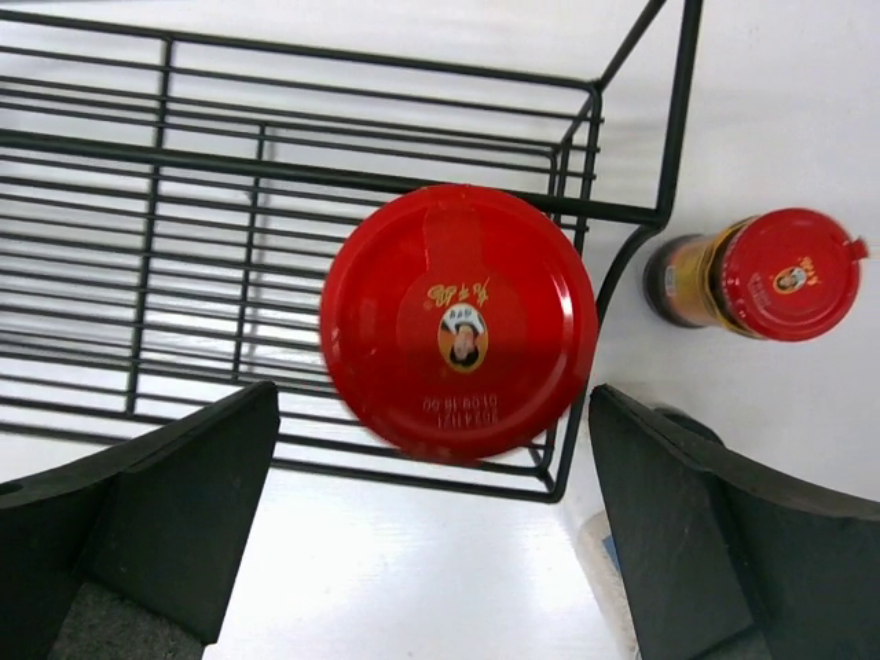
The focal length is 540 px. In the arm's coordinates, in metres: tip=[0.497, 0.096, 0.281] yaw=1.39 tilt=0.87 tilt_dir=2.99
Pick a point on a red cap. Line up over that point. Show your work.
Red cap: pixel (459, 323)
Going straight down, the gripper lands at: (430, 395)
Error right in the image: about 0.009 m
Error up in the image: about 0.019 m
Image right, in the arm's axes = (cos(yaw), sin(yaw)) = (cos(1.39), sin(1.39)) = (0.180, 0.984)
Image up, in the arm's axes = (-sin(yaw), cos(yaw)) = (-0.984, 0.180)
Move = error right * image right + error up * image up = 0.009 * (0.180, 0.984) + 0.019 * (-0.984, 0.180) = (-0.017, 0.012) m
Target = tip + move = (0.497, 0.096) + (-0.017, 0.012) = (0.480, 0.108) m
Length of the move = sqrt((-0.017)^2 + 0.012^2) = 0.021 m
Lined up to begin with (within 0.02 m)? 0.021 >= 0.02, so no
